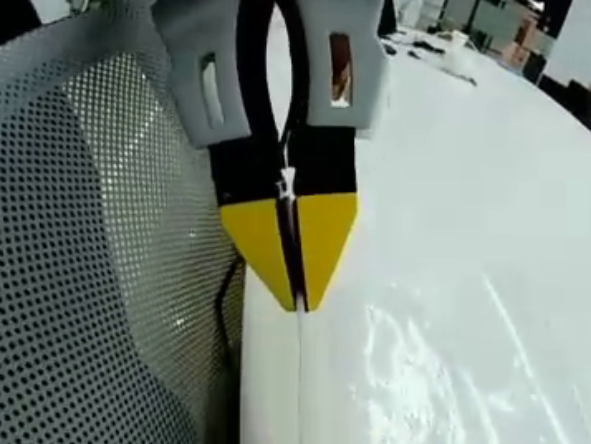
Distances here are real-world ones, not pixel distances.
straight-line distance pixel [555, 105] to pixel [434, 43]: 54.8 centimetres
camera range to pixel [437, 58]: 83.3 centimetres
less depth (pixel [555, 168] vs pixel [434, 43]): pixel [555, 168]
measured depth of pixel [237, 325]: 18.5 centimetres
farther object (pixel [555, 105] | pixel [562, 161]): pixel [555, 105]
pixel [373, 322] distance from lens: 19.3 centimetres
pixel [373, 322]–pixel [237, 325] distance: 7.8 centimetres
